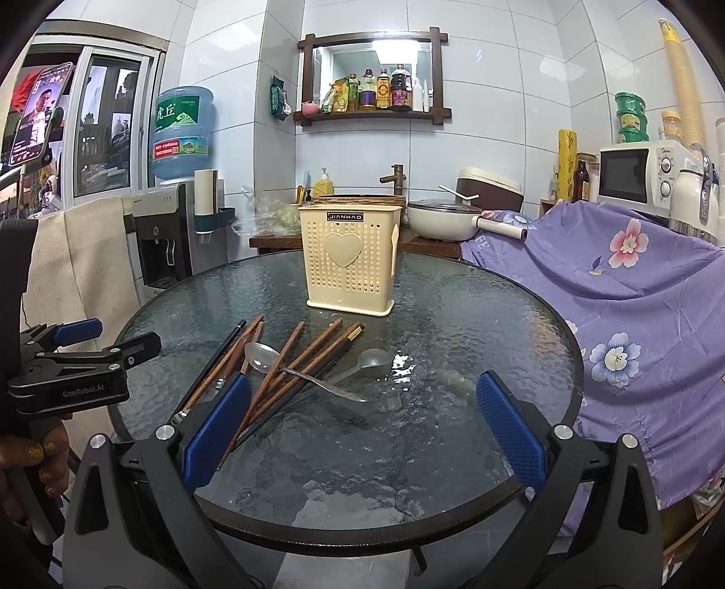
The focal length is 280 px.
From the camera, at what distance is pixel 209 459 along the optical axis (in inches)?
2.66

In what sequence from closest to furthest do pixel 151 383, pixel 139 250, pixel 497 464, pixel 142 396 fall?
pixel 497 464 < pixel 142 396 < pixel 151 383 < pixel 139 250

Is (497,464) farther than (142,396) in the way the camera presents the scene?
No

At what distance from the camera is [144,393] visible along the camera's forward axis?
221 mm

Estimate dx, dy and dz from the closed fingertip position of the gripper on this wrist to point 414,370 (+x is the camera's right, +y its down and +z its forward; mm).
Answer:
(56, 49, 164)

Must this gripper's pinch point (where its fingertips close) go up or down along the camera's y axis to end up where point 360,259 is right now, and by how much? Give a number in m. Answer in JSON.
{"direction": "up", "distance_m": 0.082}

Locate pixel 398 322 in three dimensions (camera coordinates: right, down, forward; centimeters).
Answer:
(5.2, 4.3, 39.7)

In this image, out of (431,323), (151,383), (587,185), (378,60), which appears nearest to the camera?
(151,383)

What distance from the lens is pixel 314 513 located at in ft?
0.456

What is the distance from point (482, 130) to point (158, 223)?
58.62 inches

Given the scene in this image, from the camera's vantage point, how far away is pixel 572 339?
325 millimetres

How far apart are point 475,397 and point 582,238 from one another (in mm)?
863

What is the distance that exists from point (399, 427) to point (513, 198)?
1.104 meters

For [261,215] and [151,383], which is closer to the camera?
[151,383]

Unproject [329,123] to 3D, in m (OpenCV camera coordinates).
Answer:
(-0.168, -0.861, 1.232)

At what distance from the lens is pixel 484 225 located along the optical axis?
860mm

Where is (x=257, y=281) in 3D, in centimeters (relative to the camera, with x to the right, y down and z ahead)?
(-21.9, -2.2, 55.7)

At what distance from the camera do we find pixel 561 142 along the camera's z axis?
899 millimetres

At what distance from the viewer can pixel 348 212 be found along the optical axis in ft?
1.197

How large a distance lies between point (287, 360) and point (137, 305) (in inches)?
43.44

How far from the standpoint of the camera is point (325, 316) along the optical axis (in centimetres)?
40.9

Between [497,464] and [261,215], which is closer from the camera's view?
[497,464]

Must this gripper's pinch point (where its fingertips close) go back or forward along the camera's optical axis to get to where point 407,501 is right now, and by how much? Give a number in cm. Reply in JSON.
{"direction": "forward", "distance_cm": 2.0}

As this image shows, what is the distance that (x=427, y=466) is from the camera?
176 millimetres

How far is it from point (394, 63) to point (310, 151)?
660 mm

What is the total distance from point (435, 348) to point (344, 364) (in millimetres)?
115

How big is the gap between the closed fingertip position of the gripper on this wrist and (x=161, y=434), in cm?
9.3
